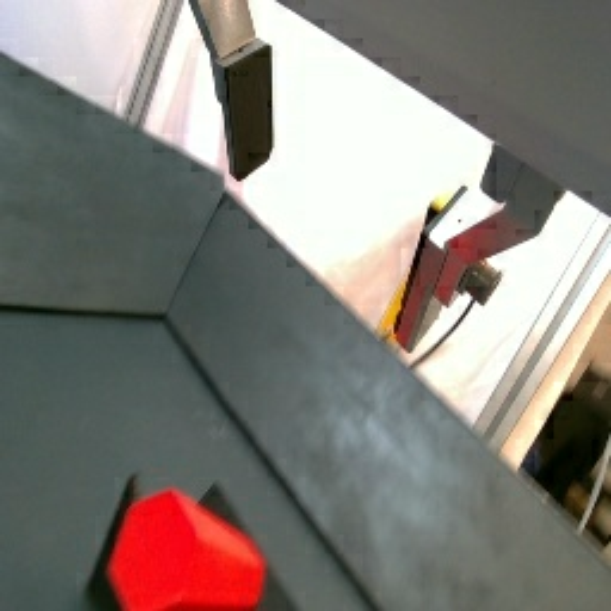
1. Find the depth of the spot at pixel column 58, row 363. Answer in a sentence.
The camera is 14.8 in from the spot at pixel column 58, row 363.
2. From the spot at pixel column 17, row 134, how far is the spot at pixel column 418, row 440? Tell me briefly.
~20.7 in
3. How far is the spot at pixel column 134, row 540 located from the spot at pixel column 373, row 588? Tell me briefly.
approx 11.7 in
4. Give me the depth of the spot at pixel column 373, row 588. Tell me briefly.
Roughly 15.1 in from the viewpoint.
